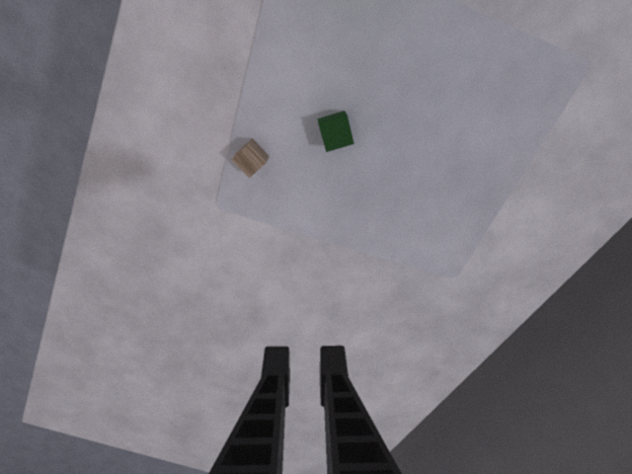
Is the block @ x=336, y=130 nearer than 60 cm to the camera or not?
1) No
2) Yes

2)

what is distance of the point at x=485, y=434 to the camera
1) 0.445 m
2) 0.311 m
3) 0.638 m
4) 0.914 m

3)

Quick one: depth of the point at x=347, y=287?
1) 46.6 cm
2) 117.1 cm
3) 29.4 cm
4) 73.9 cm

1)

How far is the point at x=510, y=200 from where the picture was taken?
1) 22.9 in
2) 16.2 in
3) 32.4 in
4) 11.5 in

2)

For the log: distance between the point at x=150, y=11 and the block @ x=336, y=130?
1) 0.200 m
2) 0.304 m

1)

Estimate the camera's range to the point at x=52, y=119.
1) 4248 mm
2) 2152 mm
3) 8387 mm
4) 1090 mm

4)

